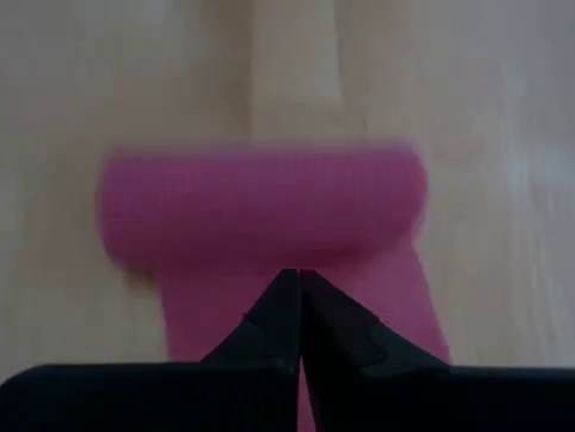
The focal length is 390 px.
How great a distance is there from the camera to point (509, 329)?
154mm

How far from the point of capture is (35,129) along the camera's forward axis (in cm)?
15.3

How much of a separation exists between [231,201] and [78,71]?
0.345 ft

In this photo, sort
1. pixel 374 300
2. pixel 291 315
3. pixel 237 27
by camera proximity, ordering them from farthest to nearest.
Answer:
pixel 237 27
pixel 374 300
pixel 291 315

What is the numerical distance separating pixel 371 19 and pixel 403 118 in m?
0.065

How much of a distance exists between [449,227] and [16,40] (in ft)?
0.692

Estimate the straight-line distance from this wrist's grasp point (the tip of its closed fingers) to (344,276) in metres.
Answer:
0.042

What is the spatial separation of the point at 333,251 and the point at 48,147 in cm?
12.1

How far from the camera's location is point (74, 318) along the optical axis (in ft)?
0.419

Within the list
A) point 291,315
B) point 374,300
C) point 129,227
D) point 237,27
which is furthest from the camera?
point 237,27

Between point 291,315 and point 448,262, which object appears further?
point 448,262

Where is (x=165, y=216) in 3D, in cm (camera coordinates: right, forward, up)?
(-4.0, 12.4, 0.0)

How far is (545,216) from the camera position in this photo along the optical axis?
178 mm

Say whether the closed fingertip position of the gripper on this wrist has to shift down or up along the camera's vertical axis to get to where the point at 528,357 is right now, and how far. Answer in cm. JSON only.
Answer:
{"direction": "down", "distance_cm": 3.4}

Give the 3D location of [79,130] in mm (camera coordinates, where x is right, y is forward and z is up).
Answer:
(-87, 156, 36)

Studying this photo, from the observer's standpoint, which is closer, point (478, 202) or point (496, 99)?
point (478, 202)

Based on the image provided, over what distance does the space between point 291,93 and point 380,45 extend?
0.060 metres

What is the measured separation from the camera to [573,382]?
36mm

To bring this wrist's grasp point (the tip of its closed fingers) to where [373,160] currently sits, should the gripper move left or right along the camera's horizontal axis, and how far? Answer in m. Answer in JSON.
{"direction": "right", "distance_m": 0.026}

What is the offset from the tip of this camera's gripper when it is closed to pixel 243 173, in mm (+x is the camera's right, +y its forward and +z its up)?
(-18, 19, 33)

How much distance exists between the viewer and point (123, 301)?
13.3 cm

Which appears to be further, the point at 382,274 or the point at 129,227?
the point at 382,274

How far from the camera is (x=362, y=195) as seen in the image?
0.431ft

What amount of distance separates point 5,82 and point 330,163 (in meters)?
0.145

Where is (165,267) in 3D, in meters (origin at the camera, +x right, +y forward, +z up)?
(-0.043, 0.134, -0.018)

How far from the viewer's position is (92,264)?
13.6cm

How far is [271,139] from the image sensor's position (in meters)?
0.170
